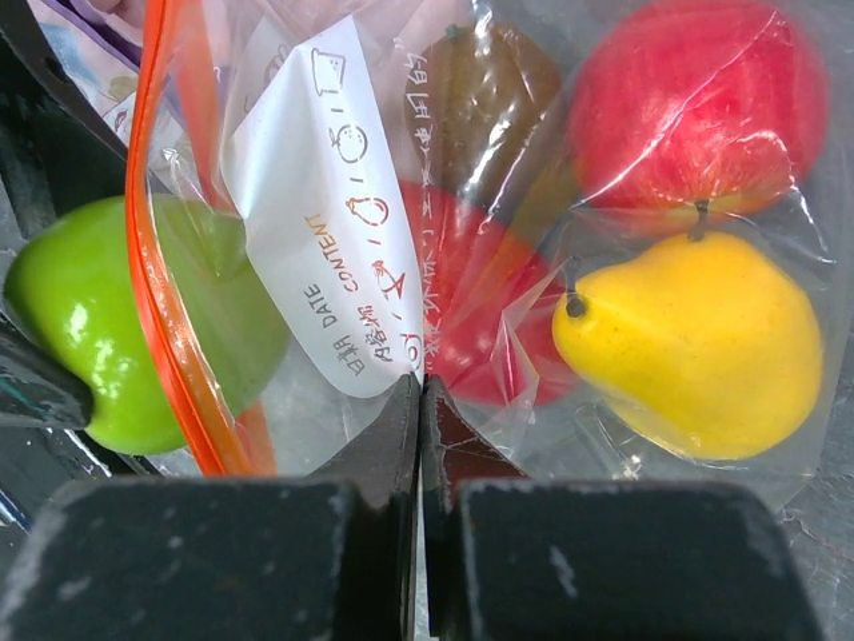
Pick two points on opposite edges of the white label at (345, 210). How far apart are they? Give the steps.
Real size: about 4.4 cm
Opposite edges: (248, 237), (401, 195)
Size in pixels = sqrt((401 - 248)^2 + (237 - 195)^2) = 159 px
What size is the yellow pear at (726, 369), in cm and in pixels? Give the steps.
Real size: about 7.4 cm
Opposite edges: (622, 265), (790, 433)
Size in pixels = sqrt((790 - 622)^2 + (433 - 265)^2) = 238 px
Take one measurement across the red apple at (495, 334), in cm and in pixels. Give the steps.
Real size: about 7.8 cm
Opposite edges: (478, 209), (505, 403)
Size in pixels = sqrt((505 - 478)^2 + (403 - 209)^2) = 196 px
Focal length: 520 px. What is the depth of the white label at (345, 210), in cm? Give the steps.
Distance = focal length * real size / size in pixels = 520 * 4.4 / 159 = 14.4 cm
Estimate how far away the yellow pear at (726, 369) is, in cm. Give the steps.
Distance = focal length * real size / size in pixels = 520 * 7.4 / 238 = 16.2 cm
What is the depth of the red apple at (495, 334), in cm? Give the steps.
Distance = focal length * real size / size in pixels = 520 * 7.8 / 196 = 20.7 cm
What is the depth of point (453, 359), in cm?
19.9
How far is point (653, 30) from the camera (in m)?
0.159
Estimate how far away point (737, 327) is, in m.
0.152
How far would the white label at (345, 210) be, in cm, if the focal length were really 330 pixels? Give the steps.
Distance = focal length * real size / size in pixels = 330 * 4.4 / 159 = 9.1 cm
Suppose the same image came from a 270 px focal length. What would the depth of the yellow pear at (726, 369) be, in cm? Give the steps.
Distance = focal length * real size / size in pixels = 270 * 7.4 / 238 = 8.4 cm
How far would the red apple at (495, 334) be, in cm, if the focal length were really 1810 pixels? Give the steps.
Distance = focal length * real size / size in pixels = 1810 * 7.8 / 196 = 72.0 cm
